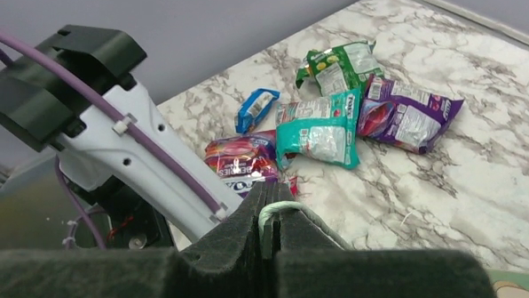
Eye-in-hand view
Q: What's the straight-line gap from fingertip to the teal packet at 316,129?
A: Around 41.4cm
